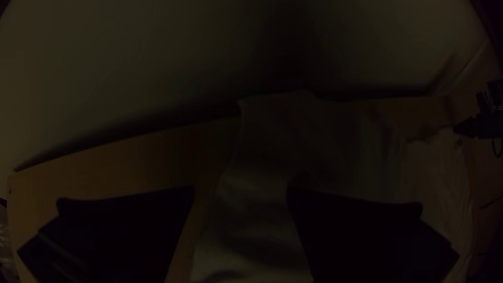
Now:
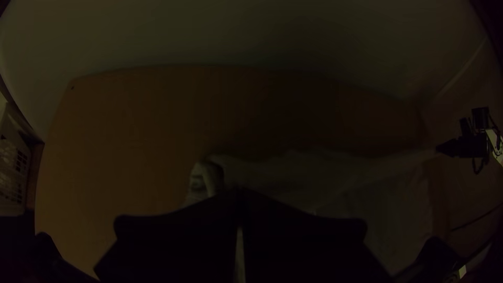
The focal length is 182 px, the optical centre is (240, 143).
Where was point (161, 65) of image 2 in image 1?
[86, 128]
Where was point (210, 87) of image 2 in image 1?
[177, 174]
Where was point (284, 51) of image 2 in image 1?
[322, 45]
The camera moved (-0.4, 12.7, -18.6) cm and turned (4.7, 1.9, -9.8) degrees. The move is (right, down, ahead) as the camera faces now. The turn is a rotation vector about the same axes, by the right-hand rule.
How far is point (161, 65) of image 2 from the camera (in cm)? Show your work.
Same point in image 1: (86, 128)
Lens distortion: too large to triangulate
Estimated depth ≈ 32.4 cm
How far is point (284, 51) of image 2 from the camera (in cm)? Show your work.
Same point in image 1: (322, 45)
Lens distortion: too large to triangulate
Estimated depth ≈ 34.6 cm
